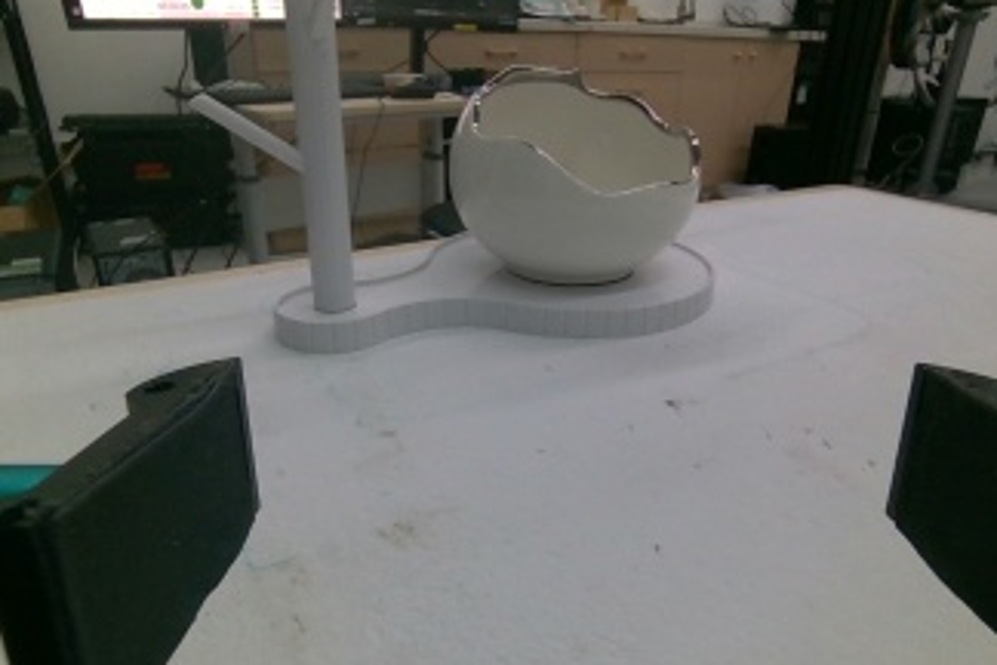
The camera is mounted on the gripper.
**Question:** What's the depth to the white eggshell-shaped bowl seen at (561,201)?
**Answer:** 31.7 cm

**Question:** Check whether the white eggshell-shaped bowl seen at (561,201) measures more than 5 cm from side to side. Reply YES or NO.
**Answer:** YES

